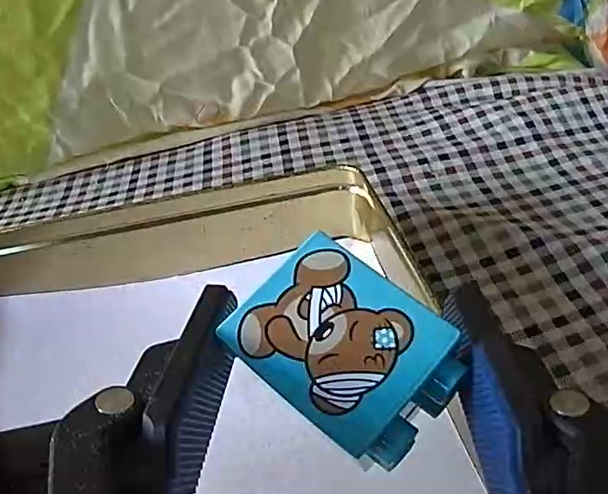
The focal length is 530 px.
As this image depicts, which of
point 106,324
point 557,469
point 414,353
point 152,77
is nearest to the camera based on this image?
point 557,469

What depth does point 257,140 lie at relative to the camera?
1.227 ft

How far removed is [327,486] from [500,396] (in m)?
0.098

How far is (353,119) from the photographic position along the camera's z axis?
1.249 feet

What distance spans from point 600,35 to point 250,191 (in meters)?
0.365

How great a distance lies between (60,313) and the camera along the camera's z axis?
0.821ft

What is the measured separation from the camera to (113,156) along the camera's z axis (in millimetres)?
382

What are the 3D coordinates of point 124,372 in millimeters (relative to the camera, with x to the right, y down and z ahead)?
(-78, 56, 219)

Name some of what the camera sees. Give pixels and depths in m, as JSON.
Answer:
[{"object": "cartoon bear", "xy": [337, 345], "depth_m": 0.099}]

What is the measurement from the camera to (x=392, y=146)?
0.344 meters

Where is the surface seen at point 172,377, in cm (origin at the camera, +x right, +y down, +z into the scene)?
(-2.3, 2.3, 9.0)

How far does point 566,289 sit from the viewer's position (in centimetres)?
22.0

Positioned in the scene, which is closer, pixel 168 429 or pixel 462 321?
pixel 168 429

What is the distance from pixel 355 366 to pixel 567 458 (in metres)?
0.042

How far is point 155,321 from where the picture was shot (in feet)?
0.792

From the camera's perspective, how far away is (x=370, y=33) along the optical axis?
367mm

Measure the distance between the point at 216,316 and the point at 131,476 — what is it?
1.66 inches

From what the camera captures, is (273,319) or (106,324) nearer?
(273,319)
